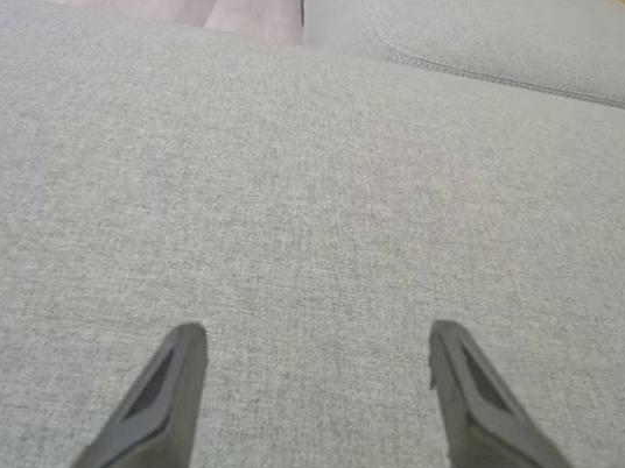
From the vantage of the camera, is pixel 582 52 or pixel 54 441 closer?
pixel 54 441

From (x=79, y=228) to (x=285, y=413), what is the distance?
0.314 ft

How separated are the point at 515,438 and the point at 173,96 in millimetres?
248

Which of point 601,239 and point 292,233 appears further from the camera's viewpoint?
point 601,239

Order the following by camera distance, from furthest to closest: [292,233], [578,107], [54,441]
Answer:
[578,107]
[292,233]
[54,441]

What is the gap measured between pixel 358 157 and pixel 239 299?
10.8 centimetres

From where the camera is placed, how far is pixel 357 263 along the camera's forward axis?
202 mm

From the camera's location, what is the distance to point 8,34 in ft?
1.06

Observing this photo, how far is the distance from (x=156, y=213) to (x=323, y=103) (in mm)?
135

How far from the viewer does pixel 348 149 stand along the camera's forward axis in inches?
10.53

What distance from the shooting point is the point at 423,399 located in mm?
162

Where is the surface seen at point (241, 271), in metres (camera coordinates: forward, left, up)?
(0.189, 0.023, -0.013)

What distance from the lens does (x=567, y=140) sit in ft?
1.08

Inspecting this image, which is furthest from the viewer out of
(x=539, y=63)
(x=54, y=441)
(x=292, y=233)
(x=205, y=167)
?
(x=539, y=63)

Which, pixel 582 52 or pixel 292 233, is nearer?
pixel 292 233

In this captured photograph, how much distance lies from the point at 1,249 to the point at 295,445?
111 millimetres

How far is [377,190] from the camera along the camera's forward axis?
0.794ft

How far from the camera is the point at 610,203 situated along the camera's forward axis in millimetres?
271

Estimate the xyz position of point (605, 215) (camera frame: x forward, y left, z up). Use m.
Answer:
(0.260, -0.134, 0.008)

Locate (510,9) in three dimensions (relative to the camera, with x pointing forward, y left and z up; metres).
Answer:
(0.721, -0.241, 0.272)

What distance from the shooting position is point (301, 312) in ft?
0.59

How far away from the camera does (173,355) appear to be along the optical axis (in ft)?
0.30

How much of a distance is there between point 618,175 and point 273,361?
0.23 m
